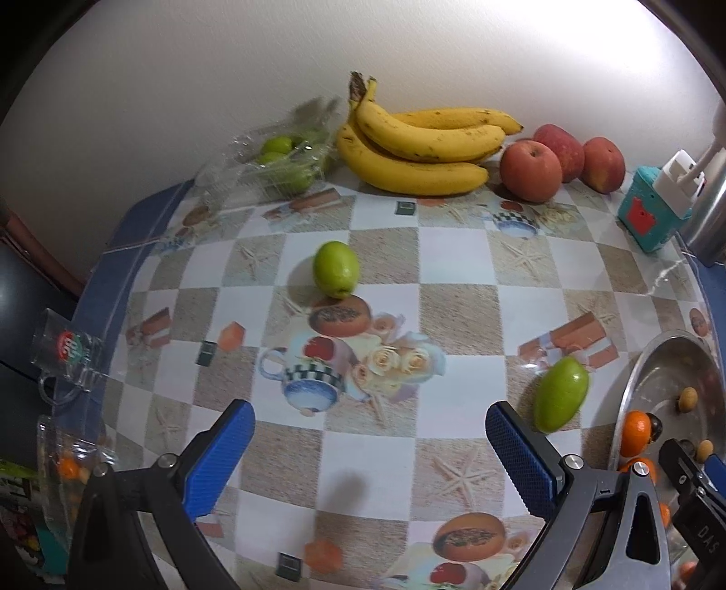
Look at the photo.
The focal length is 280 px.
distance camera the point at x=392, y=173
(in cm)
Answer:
26.1 centimetres.
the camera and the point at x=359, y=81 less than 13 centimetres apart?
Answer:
No.
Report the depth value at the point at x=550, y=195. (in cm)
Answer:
23.3 centimetres.
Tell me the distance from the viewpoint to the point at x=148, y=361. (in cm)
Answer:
24.4 centimetres.
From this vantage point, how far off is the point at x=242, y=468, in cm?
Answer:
18.5 centimetres.
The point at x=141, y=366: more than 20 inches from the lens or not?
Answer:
No.
